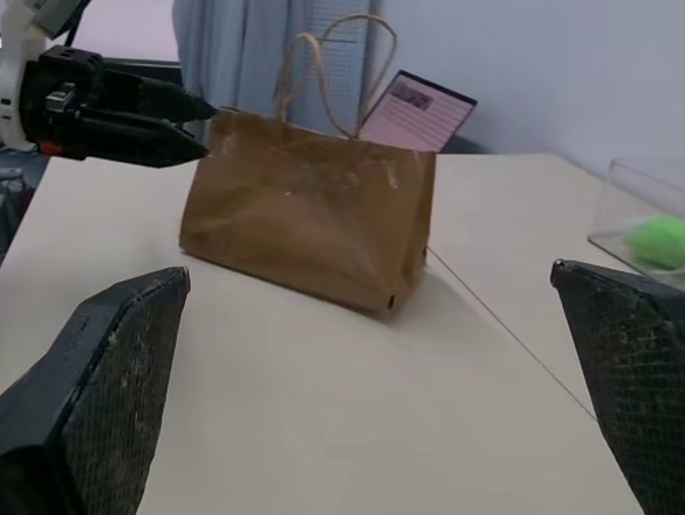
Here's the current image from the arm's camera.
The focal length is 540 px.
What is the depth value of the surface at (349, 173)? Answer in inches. 16.2 inches
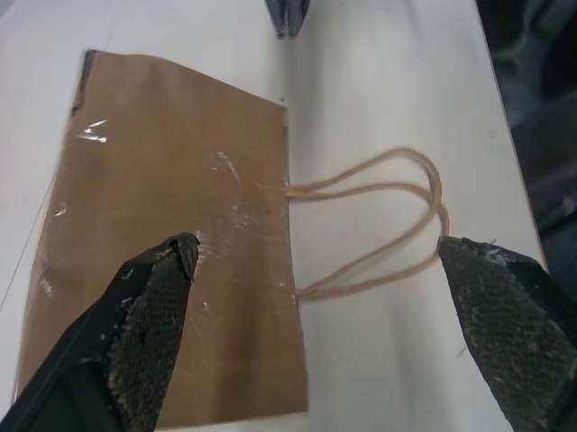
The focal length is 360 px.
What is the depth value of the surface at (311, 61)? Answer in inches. 11.5 inches
